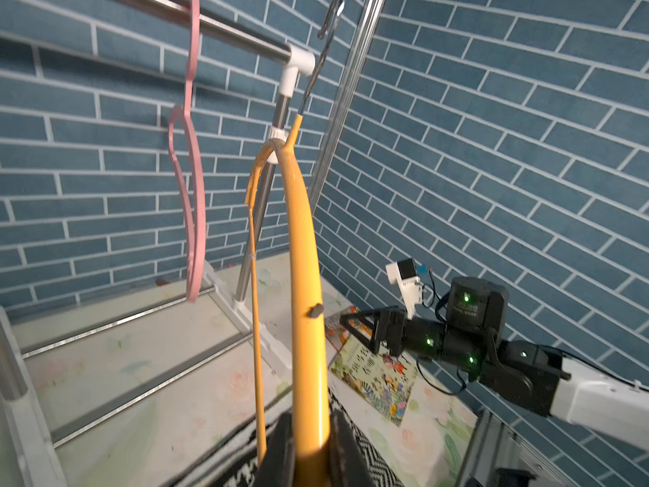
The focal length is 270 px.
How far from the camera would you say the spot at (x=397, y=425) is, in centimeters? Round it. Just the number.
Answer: 57
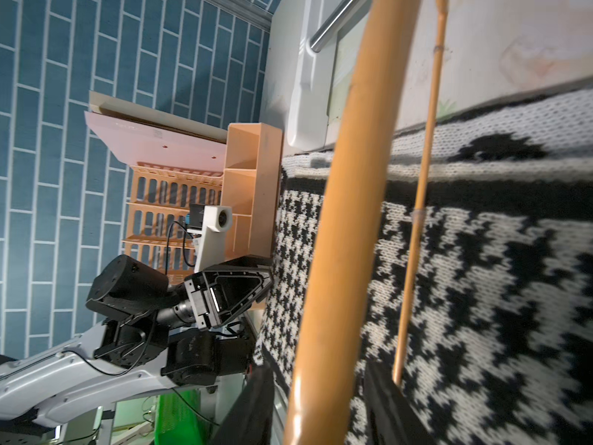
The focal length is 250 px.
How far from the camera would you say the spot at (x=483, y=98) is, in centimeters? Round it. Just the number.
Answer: 15
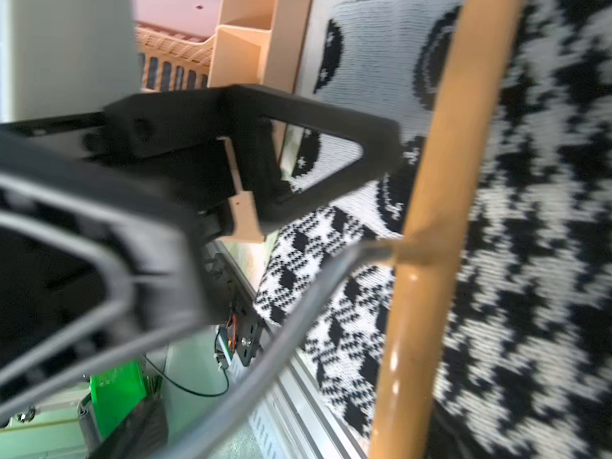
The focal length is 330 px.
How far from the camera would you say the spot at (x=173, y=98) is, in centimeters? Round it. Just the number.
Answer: 12
